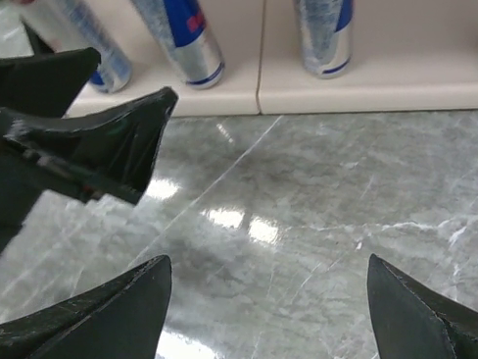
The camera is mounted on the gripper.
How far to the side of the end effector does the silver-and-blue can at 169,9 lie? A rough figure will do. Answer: 9 centimeters to the left, more or less.
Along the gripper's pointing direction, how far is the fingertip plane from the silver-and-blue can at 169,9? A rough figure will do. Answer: Approx. 25 centimeters.
